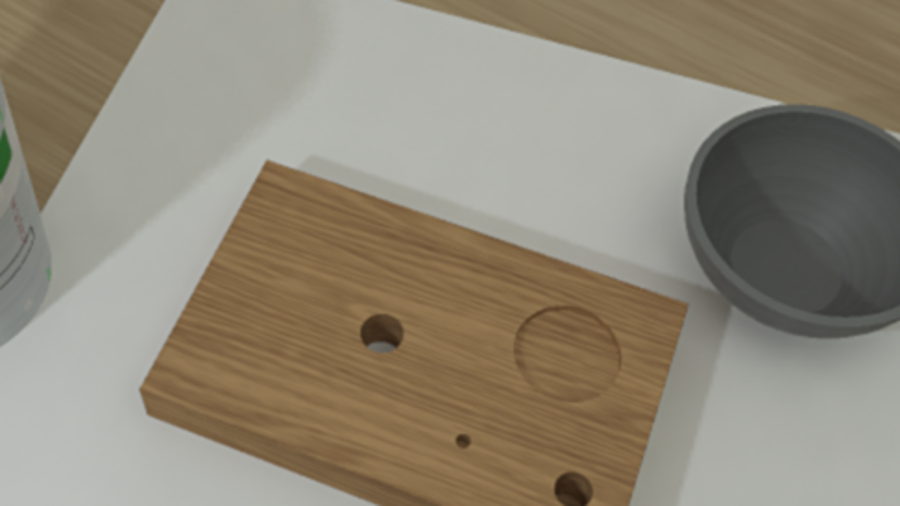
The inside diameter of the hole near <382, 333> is 2cm.
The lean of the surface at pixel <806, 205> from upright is 44°.
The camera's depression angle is 58°.
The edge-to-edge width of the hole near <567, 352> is 5cm.
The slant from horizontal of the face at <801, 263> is 0°.
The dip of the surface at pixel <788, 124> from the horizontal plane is 79°.
